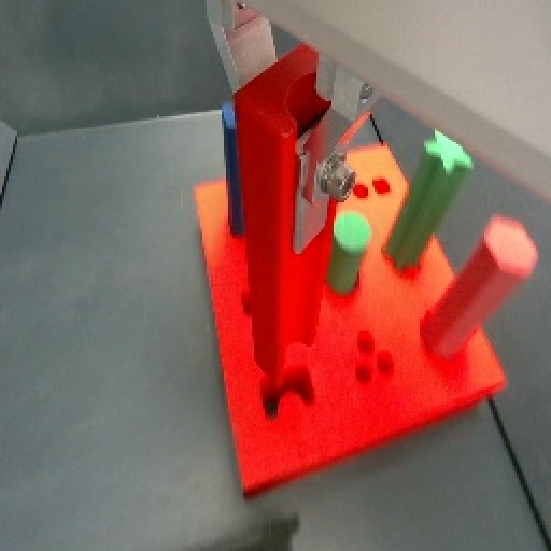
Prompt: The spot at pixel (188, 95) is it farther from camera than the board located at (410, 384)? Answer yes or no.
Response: Yes

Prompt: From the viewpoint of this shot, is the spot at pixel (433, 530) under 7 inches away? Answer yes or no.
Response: No

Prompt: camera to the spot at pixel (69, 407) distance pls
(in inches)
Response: 12.0

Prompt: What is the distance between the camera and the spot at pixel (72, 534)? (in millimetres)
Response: 265

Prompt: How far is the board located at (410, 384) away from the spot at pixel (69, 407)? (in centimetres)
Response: 30.2

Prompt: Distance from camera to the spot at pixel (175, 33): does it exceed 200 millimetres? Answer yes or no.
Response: Yes

